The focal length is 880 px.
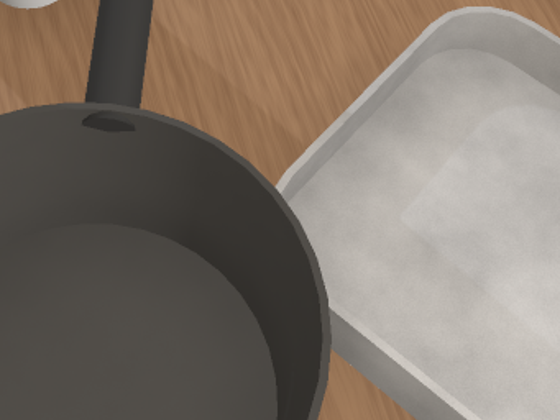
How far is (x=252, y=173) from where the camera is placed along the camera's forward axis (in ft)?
1.057

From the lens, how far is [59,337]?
377mm

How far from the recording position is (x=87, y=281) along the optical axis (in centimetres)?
39.0

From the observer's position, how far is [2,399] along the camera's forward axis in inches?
14.22

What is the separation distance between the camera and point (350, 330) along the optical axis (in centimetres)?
37.0

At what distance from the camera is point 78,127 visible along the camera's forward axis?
0.335 m

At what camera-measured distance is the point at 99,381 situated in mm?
370

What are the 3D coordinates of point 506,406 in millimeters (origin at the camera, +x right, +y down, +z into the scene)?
(97, 84, 393)

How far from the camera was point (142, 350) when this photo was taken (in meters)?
0.379

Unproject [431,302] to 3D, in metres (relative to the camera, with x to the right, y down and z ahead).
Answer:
(0.068, 0.042, 0.410)

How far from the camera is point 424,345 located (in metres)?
0.400
